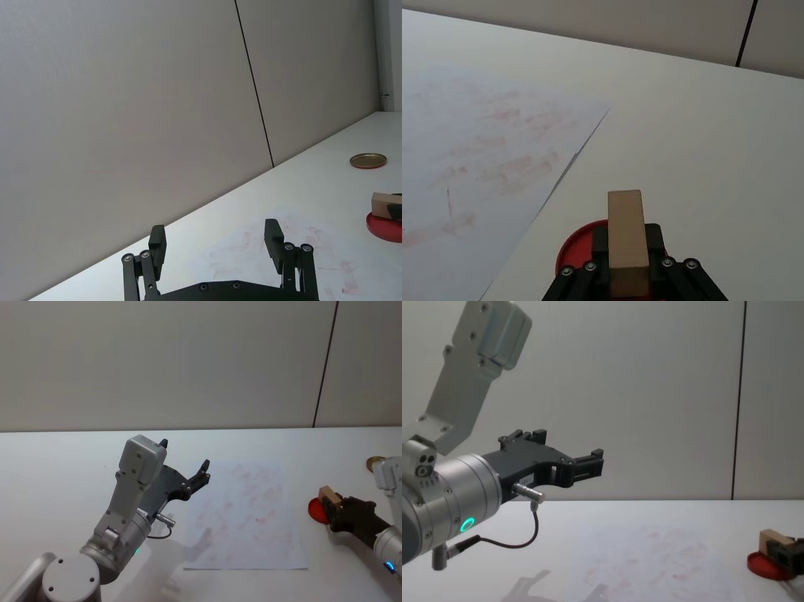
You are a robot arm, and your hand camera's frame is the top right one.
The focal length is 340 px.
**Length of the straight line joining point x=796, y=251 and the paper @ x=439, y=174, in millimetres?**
259

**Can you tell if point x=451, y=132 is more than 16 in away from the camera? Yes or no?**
no

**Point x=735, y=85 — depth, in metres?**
0.367

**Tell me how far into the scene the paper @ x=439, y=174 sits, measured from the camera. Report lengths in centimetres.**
26.0

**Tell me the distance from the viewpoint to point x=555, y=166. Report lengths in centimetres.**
26.9

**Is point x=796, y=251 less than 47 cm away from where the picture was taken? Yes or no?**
yes

